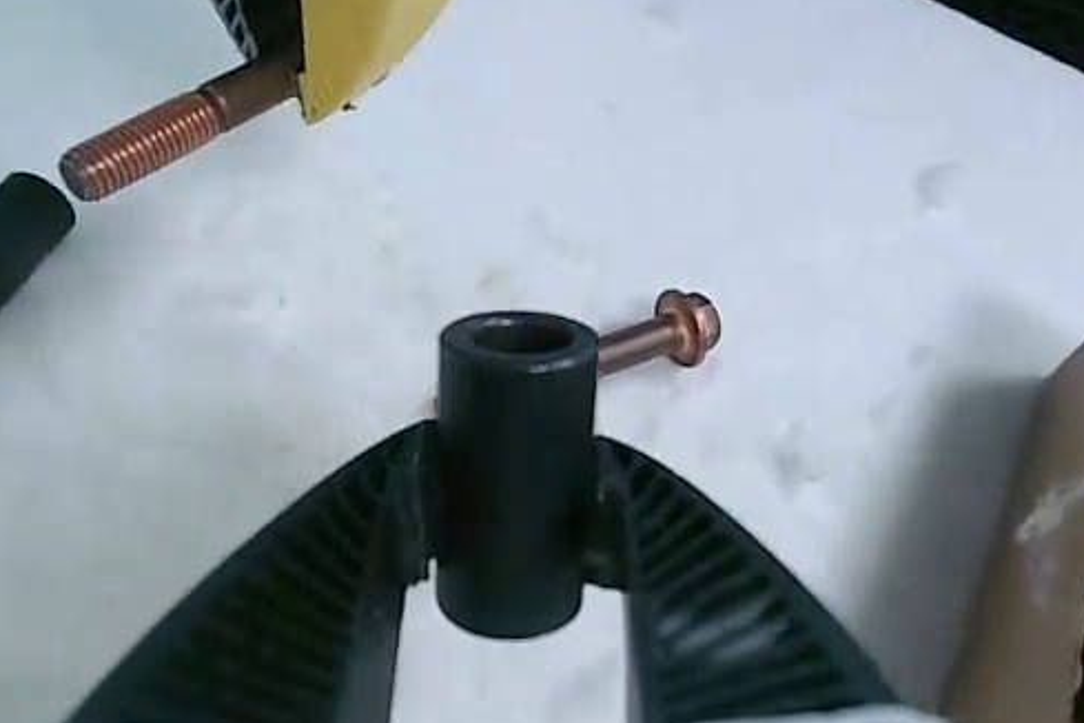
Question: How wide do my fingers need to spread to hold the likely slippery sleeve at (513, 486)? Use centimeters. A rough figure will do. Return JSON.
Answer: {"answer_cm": 2}

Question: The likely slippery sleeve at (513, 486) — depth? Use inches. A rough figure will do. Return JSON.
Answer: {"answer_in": 5}

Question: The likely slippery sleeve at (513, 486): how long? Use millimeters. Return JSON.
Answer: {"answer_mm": 44}

